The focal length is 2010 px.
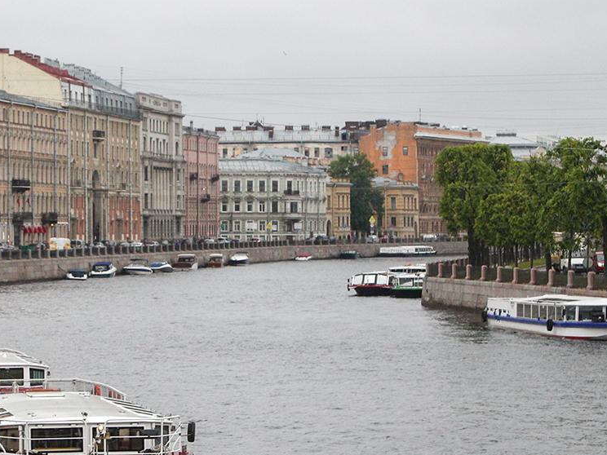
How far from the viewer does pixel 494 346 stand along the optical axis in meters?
61.9

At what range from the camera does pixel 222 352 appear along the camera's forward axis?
59263 mm

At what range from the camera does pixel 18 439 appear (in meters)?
27.6

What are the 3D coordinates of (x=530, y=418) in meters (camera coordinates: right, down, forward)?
(4.52, 3.82, 40.59)

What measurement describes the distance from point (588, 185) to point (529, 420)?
36.0 metres

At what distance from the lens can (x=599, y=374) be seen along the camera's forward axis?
50.8 meters

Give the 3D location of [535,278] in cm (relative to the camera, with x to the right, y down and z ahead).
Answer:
(880, 194, 7737)

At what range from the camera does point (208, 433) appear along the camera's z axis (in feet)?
124

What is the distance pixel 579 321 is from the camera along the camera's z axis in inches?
2537

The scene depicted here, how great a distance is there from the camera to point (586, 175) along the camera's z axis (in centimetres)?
7603

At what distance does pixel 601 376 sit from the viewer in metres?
50.2

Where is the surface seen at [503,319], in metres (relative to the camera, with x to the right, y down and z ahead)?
(7.01, 3.23, 71.31)

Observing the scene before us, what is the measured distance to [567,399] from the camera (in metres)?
44.5

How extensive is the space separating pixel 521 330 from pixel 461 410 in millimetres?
27478

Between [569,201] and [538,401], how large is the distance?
3291 centimetres
